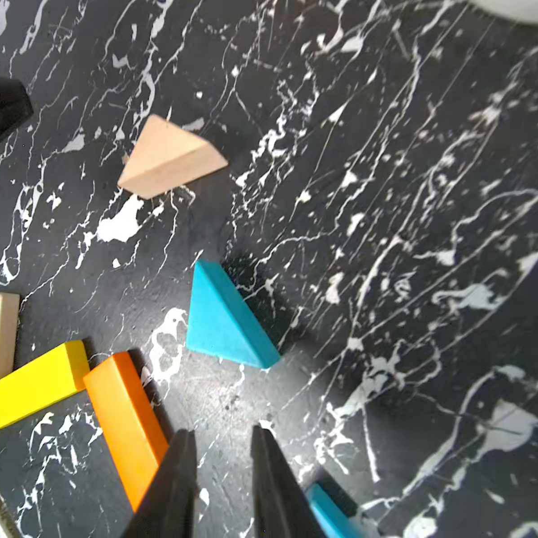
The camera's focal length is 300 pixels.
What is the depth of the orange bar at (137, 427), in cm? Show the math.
Actual size ≈ 3.2 cm
Opposite edges: (105, 440), (157, 419)
Apparent size = √((157 − 105)² + (440 − 419)²) = 56 px
Distance = focal length × actual size / apparent size = 300 × 3.2 / 56 = 17.1 cm
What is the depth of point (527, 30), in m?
0.126
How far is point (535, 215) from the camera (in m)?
0.121
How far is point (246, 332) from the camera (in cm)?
13.4
